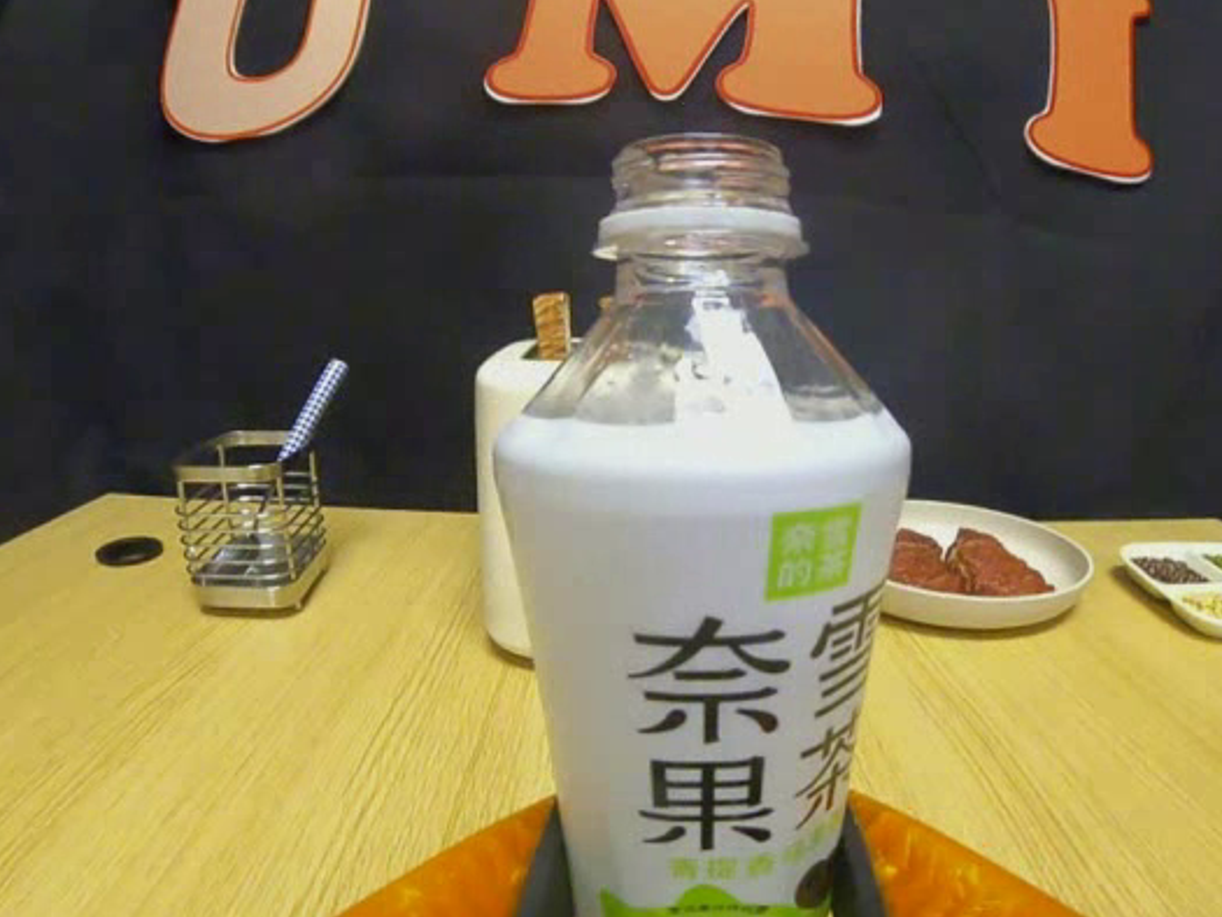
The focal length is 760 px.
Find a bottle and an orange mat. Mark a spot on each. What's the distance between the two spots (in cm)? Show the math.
Bottle: pixel (701, 617), depth ≈ 8.7 cm
Orange mat: pixel (985, 913), depth ≈ 9.1 cm
Gap in the image plane ≈ 7.0 cm
Depth gap = 9.1 - 8.7 = 0.4 cm
Straight-line distance = sqrt(gap in the image plane^2 + depth gap^2) = sqrt(7.0^2 + 0.4^2) = 7.0 cm
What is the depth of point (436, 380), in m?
0.61
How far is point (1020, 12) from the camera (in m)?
0.56
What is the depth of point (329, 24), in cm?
50.6
